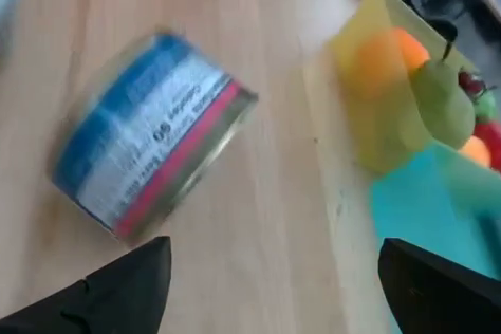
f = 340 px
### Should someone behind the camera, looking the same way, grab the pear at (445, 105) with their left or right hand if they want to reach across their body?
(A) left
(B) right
A

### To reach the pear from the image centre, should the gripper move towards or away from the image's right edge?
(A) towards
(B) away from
A

